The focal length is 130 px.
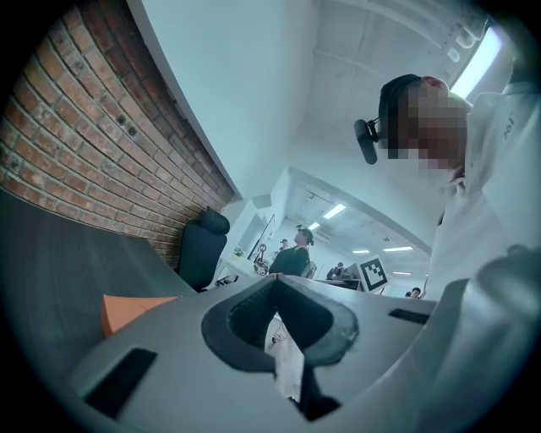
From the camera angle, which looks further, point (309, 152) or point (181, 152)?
point (309, 152)

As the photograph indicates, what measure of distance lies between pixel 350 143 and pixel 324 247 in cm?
423.2

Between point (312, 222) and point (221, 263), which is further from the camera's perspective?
point (312, 222)

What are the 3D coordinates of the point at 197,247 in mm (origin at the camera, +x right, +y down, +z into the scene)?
(-549, 246, 852)

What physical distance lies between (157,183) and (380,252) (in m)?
5.77

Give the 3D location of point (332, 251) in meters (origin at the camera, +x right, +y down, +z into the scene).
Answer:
(2.498, 1.543, 4.862)

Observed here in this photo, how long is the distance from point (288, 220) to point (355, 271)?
4.98 metres

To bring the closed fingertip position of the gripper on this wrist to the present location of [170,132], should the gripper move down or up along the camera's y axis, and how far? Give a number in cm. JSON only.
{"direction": "up", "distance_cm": 45.1}

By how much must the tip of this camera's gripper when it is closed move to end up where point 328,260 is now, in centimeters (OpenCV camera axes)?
(227.5, 183.9, 464.4)

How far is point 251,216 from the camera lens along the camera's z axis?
1.62m

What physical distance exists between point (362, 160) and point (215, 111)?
6.317 ft

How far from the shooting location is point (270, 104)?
2.771 ft

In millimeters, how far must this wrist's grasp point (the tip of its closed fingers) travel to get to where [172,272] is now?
678

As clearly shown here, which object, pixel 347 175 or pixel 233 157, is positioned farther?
pixel 347 175

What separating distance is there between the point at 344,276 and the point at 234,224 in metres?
1.16

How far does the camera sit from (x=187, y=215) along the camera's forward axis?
85.0 cm

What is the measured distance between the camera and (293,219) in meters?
5.19

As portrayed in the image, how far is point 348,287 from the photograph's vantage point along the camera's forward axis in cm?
18.3

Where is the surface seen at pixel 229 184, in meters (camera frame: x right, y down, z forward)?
(-0.404, -0.281, 1.172)

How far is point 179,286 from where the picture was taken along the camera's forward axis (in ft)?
1.49

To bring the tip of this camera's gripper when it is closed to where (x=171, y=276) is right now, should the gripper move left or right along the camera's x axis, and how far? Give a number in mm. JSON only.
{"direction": "left", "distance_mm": 477}

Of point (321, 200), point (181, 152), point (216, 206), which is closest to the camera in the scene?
point (181, 152)

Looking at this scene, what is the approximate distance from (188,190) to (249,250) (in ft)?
5.58

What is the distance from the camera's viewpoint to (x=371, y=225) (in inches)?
127.12

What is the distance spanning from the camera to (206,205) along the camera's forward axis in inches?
40.02

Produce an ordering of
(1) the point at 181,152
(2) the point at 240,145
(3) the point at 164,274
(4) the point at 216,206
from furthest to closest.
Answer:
(4) the point at 216,206 > (2) the point at 240,145 > (1) the point at 181,152 > (3) the point at 164,274

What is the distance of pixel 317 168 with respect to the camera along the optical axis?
1532 millimetres
